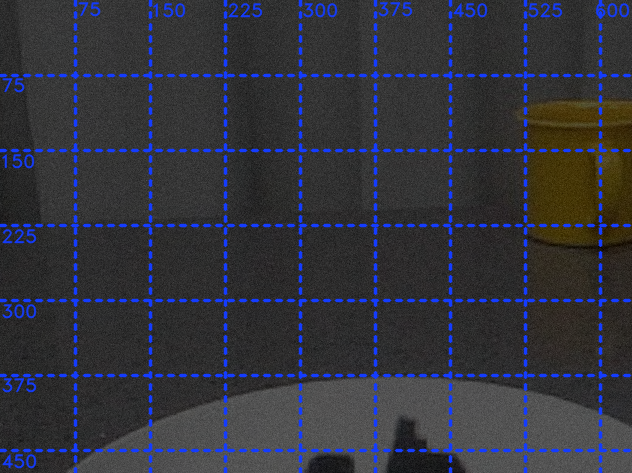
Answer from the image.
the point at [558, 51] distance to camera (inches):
28.5
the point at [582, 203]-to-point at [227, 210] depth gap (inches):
5.1
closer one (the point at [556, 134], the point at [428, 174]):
point at [556, 134]
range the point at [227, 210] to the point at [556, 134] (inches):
9.0
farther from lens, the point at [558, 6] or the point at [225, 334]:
point at [558, 6]
